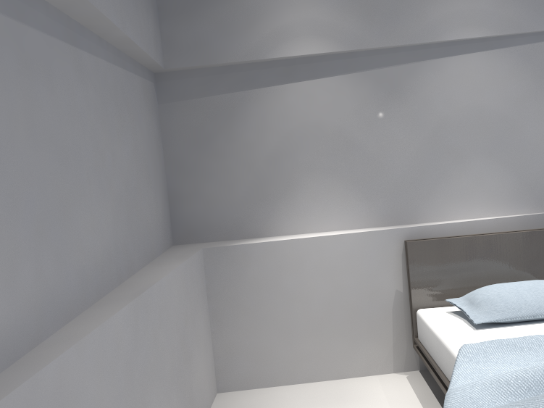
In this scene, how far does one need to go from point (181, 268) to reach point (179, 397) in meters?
0.64

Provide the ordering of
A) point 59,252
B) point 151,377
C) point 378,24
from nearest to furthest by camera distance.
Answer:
point 59,252
point 151,377
point 378,24

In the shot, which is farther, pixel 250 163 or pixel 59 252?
pixel 250 163

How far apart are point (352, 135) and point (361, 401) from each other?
1602mm

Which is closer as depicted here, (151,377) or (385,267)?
(151,377)

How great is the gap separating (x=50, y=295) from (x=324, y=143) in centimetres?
240

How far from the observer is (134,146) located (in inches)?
131

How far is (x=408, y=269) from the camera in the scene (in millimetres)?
3929

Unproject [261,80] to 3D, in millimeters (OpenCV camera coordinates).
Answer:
(-69, -769, 4040)

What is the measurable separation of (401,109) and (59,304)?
264 centimetres

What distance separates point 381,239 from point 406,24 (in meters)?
1.31

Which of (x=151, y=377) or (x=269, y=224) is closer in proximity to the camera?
(x=151, y=377)

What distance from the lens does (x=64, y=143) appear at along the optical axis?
227 centimetres

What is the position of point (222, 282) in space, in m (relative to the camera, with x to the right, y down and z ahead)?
(-0.30, 0.48, 3.86)

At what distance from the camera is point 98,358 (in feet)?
6.62

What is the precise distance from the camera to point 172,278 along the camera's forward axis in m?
3.05

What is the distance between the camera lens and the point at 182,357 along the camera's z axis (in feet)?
10.2

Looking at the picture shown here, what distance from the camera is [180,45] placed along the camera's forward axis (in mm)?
3931

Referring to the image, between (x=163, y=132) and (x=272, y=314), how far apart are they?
4.37ft

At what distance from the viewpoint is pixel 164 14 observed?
3.92 m

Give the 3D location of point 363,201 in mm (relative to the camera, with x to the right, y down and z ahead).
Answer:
(575, -13, 4077)

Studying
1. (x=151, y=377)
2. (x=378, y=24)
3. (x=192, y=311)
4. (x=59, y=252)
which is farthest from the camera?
(x=378, y=24)

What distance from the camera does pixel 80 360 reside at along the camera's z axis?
6.14 ft
